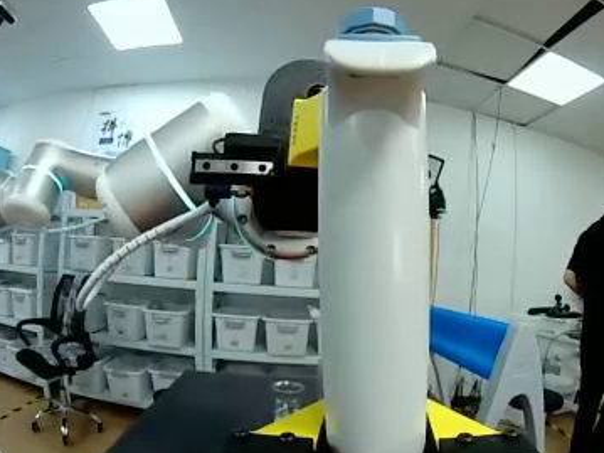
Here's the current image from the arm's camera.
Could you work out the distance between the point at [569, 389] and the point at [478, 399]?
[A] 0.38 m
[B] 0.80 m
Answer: [B] 0.80 m
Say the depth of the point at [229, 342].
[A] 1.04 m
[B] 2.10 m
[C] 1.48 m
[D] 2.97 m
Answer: [B] 2.10 m
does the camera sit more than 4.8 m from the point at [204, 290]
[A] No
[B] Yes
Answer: [A] No
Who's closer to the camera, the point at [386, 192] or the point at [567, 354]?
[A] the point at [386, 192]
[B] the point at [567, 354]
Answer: [A] the point at [386, 192]
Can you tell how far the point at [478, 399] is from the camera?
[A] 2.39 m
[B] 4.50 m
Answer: [A] 2.39 m
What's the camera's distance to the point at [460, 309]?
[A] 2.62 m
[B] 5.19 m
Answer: [A] 2.62 m
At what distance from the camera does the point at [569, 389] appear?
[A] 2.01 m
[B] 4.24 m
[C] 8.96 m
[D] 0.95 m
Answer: [A] 2.01 m
